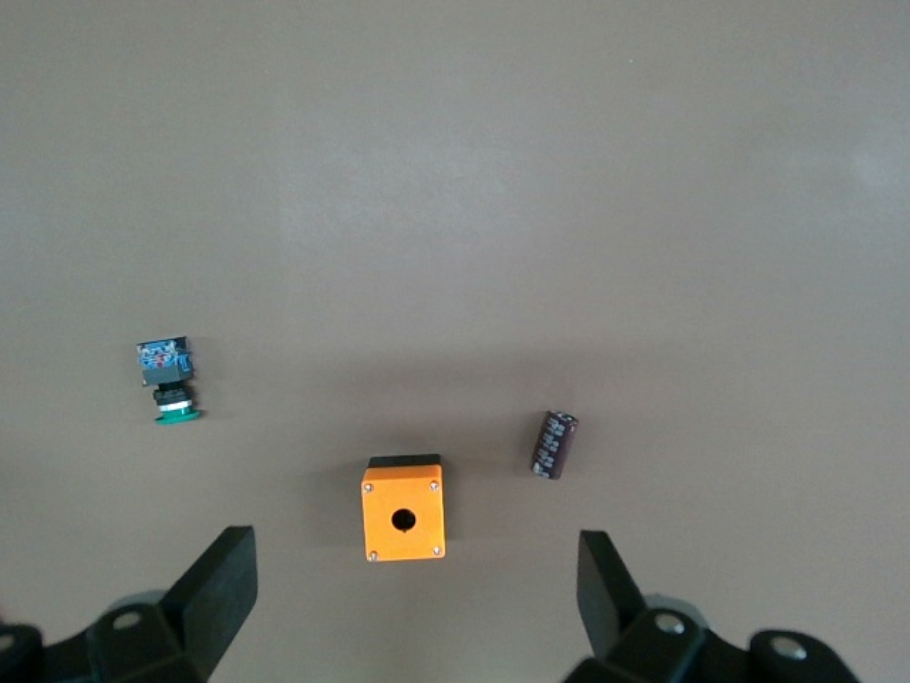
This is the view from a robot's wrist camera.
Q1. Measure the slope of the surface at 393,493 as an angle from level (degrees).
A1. 4 deg

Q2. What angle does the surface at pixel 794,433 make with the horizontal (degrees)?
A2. 0 deg

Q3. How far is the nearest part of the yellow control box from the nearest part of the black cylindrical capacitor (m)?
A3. 0.091 meters

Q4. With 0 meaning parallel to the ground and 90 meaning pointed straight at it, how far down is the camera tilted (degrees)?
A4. 81 deg

